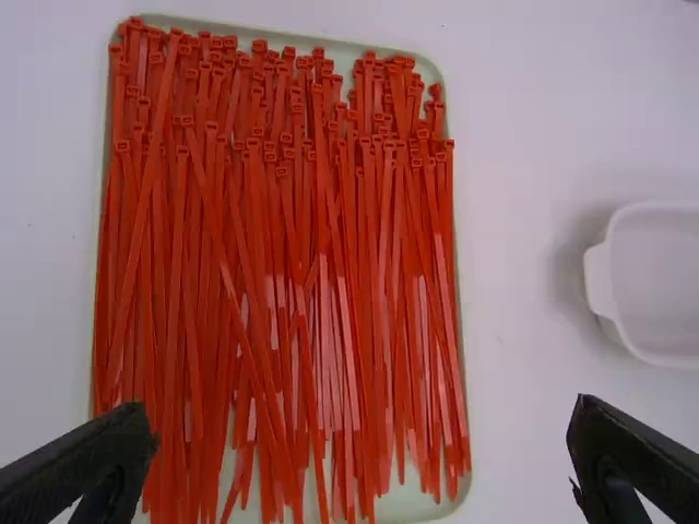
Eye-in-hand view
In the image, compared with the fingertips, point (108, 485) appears lower.
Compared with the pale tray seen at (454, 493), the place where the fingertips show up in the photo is higher.
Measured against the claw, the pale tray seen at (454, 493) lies right.
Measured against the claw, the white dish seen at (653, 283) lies right.
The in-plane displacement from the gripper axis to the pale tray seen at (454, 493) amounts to 7 cm to the right and 23 cm down.
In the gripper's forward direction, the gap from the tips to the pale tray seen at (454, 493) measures 14 cm.
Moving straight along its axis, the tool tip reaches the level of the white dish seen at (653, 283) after 29 cm.
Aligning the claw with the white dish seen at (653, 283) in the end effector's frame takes 28 cm to the right and 12 cm down.
